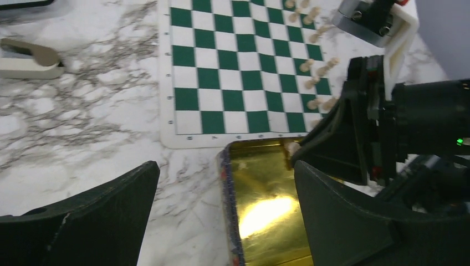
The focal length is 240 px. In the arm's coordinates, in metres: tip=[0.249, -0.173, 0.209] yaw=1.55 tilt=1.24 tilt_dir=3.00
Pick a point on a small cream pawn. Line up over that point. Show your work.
Small cream pawn: pixel (306, 66)
Where the gripper would land: (185, 196)
Gap right in the picture: about 0.202 m
Gap up in the picture: about 0.238 m
Picture right, in the arm's axes = (cos(yaw), sin(yaw)) = (cos(1.55), sin(1.55)) = (0.021, 1.000)
Picture up, in the arm's axes = (-sin(yaw), cos(yaw)) = (-1.000, 0.021)
Move = gap right * picture right + gap up * picture up = 0.202 * (0.021, 1.000) + 0.238 * (-1.000, 0.021) = (-0.234, 0.207) m
New position = tip + move = (0.249, -0.173) + (-0.234, 0.207) = (0.015, 0.034) m
Distance to move = sqrt((-0.234)^2 + 0.207^2) = 0.312 m
Lined up before the move (within 0.02 m)? 0.312 >= 0.02, so no
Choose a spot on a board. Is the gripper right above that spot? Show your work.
Board: pixel (235, 96)
Where the gripper would land: (185, 196)
Gap right in the picture: about 0.070 m
Gap up in the picture: about 0.159 m
Picture right, in the arm's axes = (cos(yaw), sin(yaw)) = (cos(1.55), sin(1.55)) = (0.021, 1.000)
Picture up, in the arm's axes = (-sin(yaw), cos(yaw)) = (-1.000, 0.021)
Move = gap right * picture right + gap up * picture up = 0.070 * (0.021, 1.000) + 0.159 * (-1.000, 0.021) = (-0.158, 0.073) m
New position = tip + move = (0.249, -0.173) + (-0.158, 0.073) = (0.091, -0.100) m
Distance to move = sqrt((-0.158)^2 + 0.073^2) = 0.174 m
Lined up (within 0.02 m)? 0.174 >= 0.02, so no
